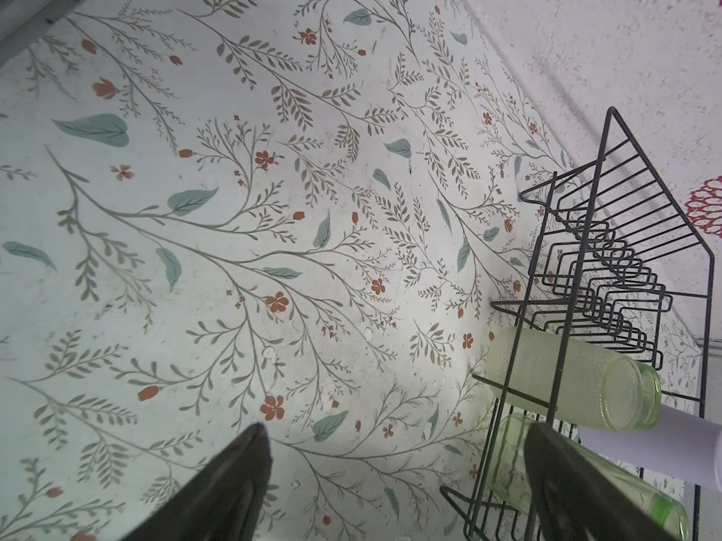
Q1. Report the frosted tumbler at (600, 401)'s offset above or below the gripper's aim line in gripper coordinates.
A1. down by 10.2 cm

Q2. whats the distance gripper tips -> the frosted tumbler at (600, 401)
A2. 21.2 cm

